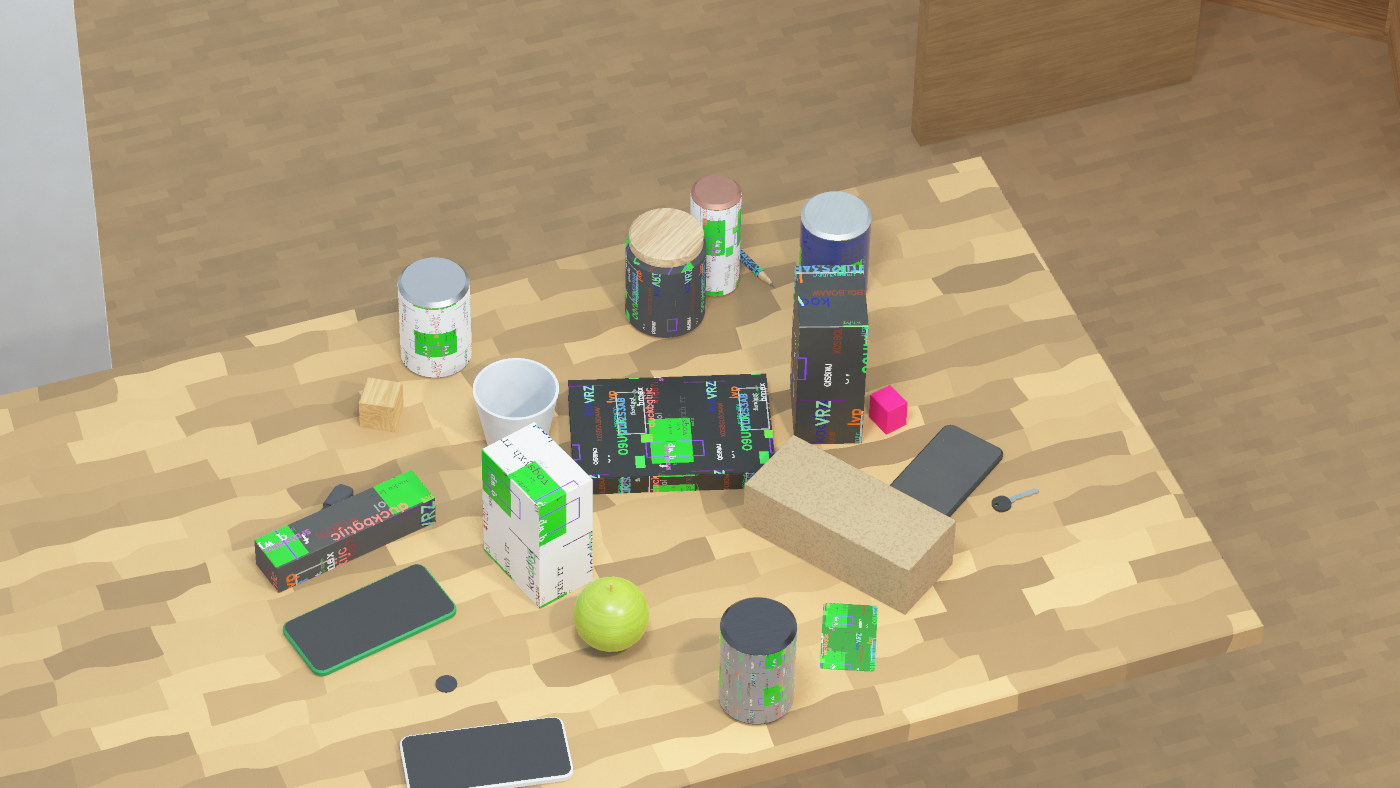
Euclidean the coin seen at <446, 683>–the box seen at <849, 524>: 1.4 feet.
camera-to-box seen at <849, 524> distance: 15.0 feet.
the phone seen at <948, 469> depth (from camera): 15.5 feet.
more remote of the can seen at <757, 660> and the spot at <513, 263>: The spot at <513, 263>.
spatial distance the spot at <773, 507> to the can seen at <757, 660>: 0.8 feet.
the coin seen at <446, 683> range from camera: 14.8 feet.
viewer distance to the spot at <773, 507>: 15.1 feet.
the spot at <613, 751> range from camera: 14.6 feet.
